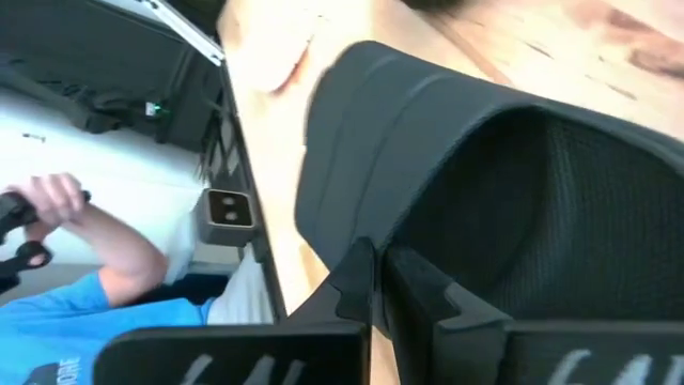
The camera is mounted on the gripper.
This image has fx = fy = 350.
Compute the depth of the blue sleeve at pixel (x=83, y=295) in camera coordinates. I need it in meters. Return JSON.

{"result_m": 0.718}

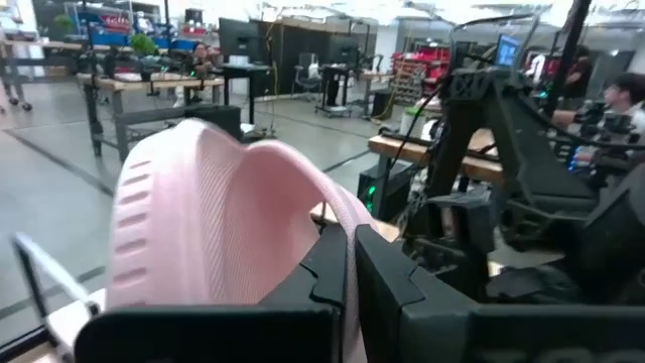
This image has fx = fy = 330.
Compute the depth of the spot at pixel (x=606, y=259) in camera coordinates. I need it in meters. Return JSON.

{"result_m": 0.246}

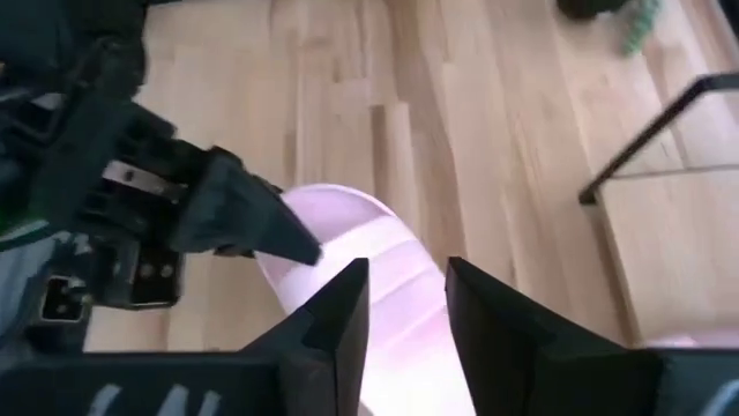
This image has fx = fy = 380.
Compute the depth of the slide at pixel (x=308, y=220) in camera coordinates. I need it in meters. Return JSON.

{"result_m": 0.234}

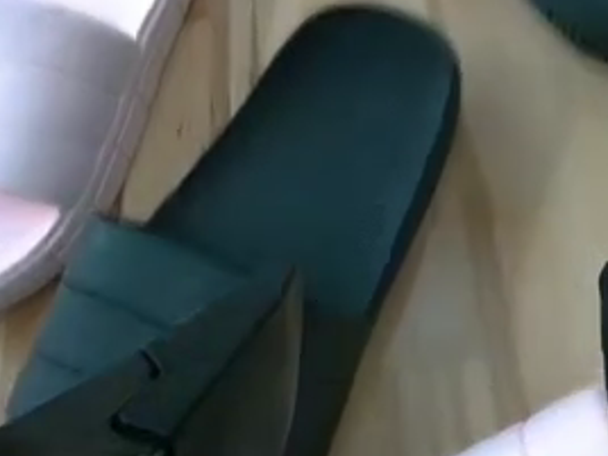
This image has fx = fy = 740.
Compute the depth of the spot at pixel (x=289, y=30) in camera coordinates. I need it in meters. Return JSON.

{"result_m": 0.327}

